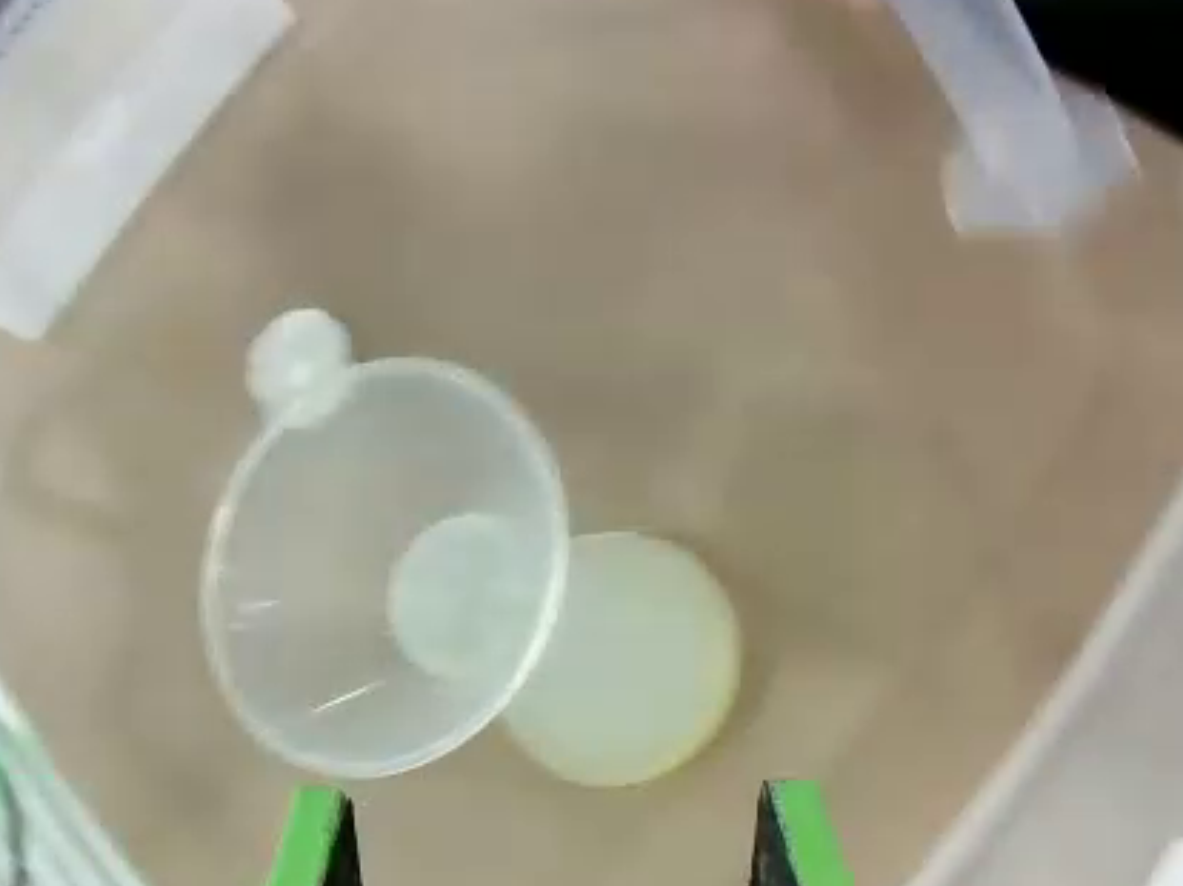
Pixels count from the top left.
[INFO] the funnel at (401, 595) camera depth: 29 centimetres
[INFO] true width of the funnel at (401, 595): 8 centimetres
